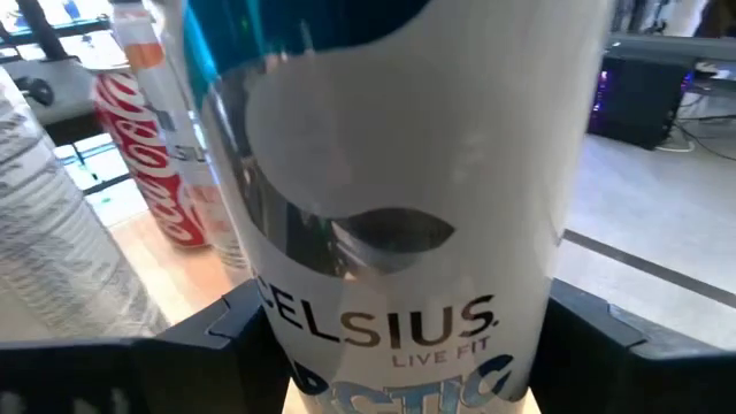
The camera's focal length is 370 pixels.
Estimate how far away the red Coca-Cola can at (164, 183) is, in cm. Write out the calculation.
Physical span ~ 11.4 cm
Edges: (102, 73), (199, 245)
Span in pixels = sqrt((199 - 102)**2 + (245 - 73)**2) = 197 px
Depth = focal length * physical span / span in pixels = 370 * 11.4 / 197 = 21.4 cm
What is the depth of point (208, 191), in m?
0.16
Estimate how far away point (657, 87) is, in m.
2.22
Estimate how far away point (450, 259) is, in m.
0.05
